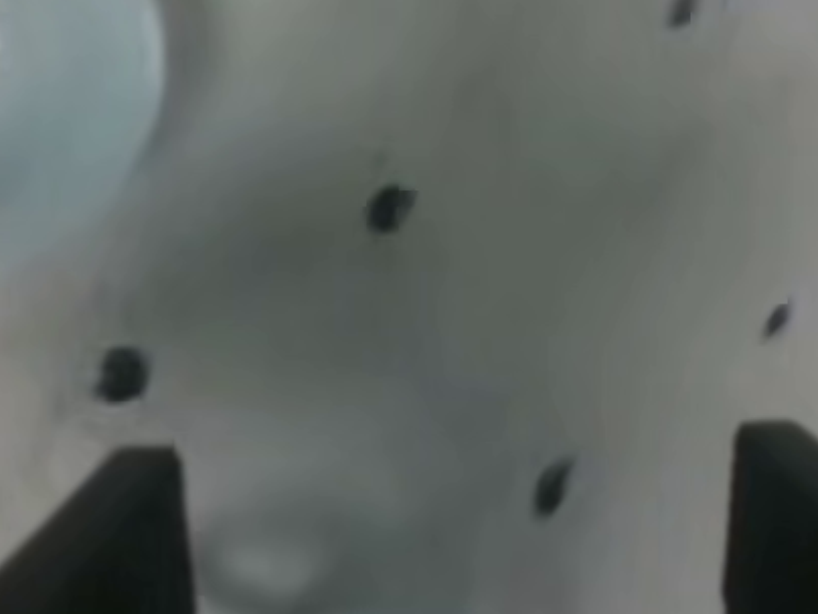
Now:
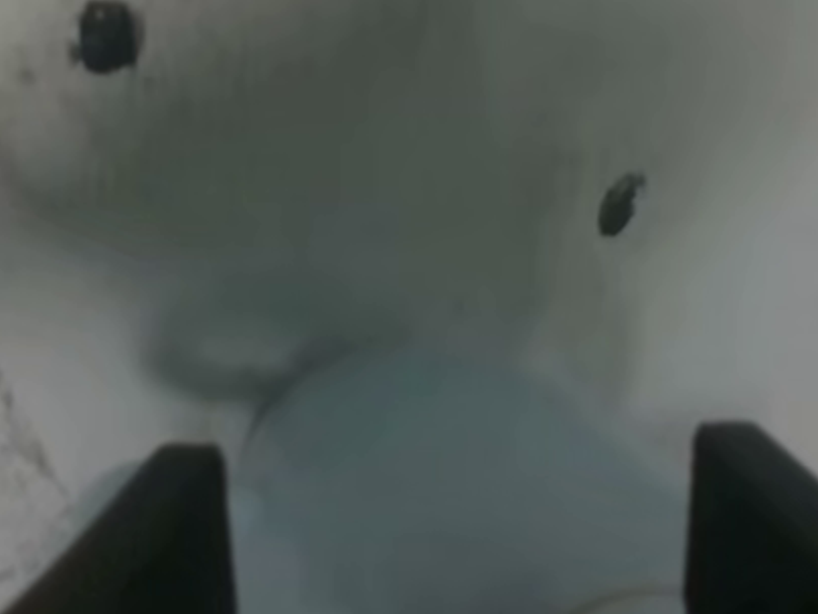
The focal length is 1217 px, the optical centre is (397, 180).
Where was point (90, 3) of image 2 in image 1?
[110, 350]
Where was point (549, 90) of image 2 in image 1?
[486, 391]
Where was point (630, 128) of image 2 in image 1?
[559, 419]
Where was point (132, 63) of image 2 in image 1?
[141, 394]
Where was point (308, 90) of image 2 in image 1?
[283, 404]
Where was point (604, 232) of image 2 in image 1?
[541, 508]
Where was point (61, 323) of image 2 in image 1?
hidden
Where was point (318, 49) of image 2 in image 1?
[291, 372]
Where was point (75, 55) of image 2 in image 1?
[97, 392]
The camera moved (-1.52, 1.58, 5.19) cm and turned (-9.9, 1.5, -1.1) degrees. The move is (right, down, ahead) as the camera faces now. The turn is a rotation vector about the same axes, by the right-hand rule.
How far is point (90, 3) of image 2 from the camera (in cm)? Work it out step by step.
Match in image 1: (110, 350)
Lens distortion: small
With the camera's turn undone = (110, 350) rotated by (9.9, -1.5, 1.1) degrees = (78, 133)
Parallax in y = 133 - 3 = 130 px
Pixels from centre = 133 - 180 = -47 px
Depth = (focal length × move down - pixels from centre × move ahead) / parallax = (1217 × 1.58 - (-47) × 5.19) / 130 = (1922.86 - (-243.93)) / 130 = 2166.79 / 130 = 16.7 cm
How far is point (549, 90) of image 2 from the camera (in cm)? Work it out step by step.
Match in image 1: (486, 391)
Lens distortion: small
With the camera's turn undone = (486, 391) rotated by (9.9, -1.5, 1.1) degrees = (451, 180)
Parallax in x = 451 - 549 = -98 px
Pixels from centre = 451 - 397 = 54 px
Depth = (focal length × move right - pixels from centre × move ahead) / parallax = (1217 × (-1.52) - 54 × 5.19) / (-98) = (-1849.84 - 280.26) / (-98) = -2130.1 / (-98) = 21.7 cm
